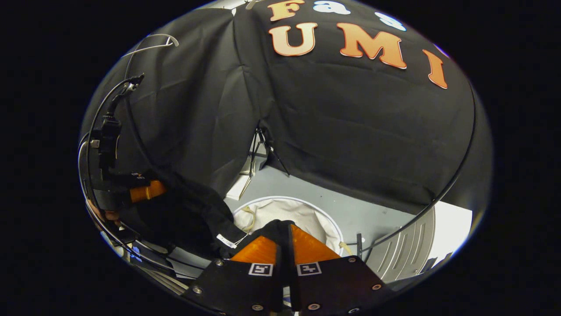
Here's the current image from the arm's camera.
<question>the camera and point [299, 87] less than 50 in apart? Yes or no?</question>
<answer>yes</answer>
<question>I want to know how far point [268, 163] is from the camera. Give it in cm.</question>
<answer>114.0 cm</answer>
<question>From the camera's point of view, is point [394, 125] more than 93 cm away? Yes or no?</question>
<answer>no</answer>
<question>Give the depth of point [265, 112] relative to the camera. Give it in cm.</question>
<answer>101.7 cm</answer>
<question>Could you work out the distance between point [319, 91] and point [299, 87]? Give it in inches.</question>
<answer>5.6 in</answer>
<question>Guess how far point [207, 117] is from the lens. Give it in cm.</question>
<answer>87.4 cm</answer>
